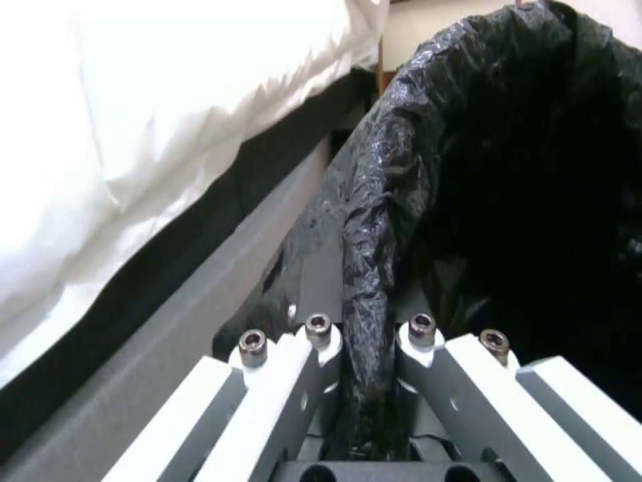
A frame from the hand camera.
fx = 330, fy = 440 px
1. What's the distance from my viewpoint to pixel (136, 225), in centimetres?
35.4 centimetres.
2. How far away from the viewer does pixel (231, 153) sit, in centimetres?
49.2 centimetres.
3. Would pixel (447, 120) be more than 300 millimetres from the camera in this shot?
No.
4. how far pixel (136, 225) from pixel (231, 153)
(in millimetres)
176 millimetres.
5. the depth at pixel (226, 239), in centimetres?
55.3 centimetres.
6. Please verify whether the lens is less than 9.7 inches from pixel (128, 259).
No.
